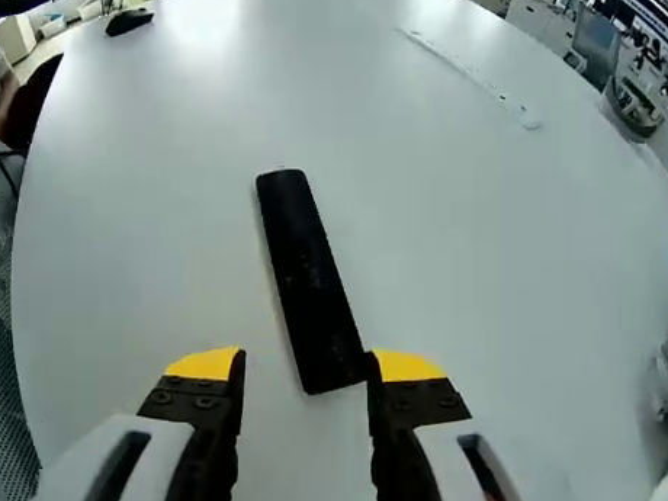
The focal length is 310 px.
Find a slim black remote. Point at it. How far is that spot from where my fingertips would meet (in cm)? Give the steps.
Where the fingertips would meet: at (331, 338), depth ≈ 12.8 cm
Slim black remote: at (318, 318), depth ≈ 16.3 cm
Ahead = object depth - fingertip depth = 16.3 - 12.8 = 3.5 cm
Right of the fingertips ≈ -0.4 cm
Down from the fingertips ≈ 0.3 cm
Distance = √(ahead² + right² + down²) = √(3.5² + (-0.4)² + 0.3²) = 3.5 cm
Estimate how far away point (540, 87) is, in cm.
40.1
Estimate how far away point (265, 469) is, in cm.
12.1
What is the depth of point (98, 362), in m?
0.144
